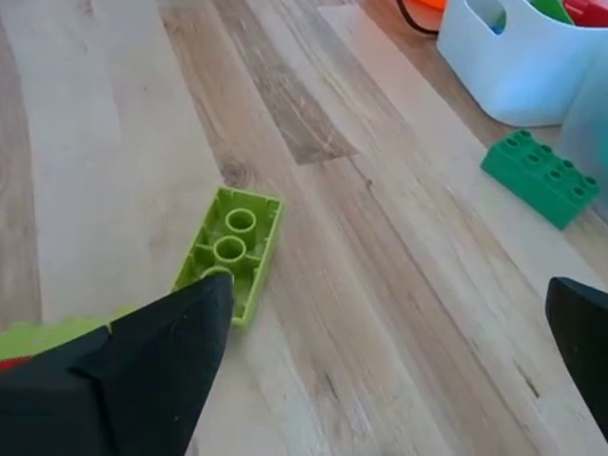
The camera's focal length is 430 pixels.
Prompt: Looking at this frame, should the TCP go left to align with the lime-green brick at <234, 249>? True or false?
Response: True.

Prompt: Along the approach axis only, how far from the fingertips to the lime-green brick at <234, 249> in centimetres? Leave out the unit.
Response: 7.5

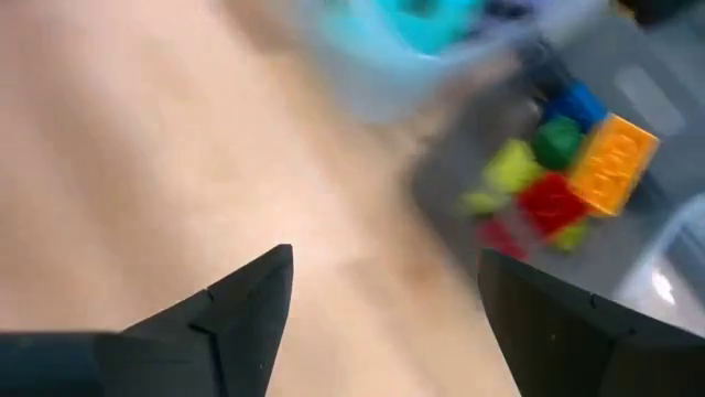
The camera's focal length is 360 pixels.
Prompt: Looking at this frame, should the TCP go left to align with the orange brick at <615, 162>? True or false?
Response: False.

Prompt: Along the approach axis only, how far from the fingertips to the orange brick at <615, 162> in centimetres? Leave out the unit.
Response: 13.8

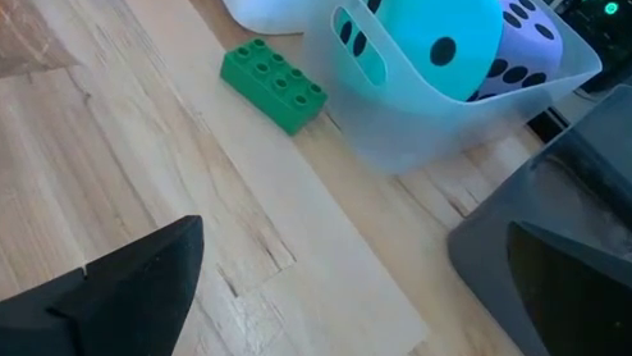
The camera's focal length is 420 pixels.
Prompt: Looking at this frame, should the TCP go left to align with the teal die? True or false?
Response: False.

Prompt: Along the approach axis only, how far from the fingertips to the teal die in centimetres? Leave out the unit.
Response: 15.1

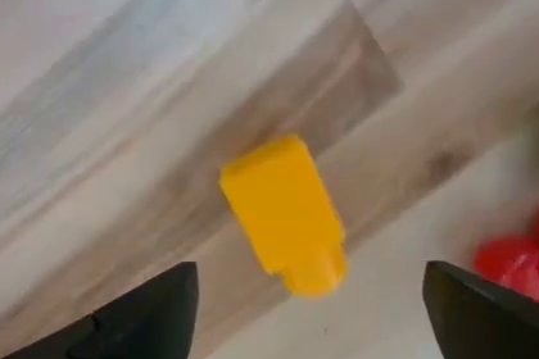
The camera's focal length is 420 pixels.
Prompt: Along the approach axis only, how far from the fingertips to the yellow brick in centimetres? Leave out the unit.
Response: 3.6

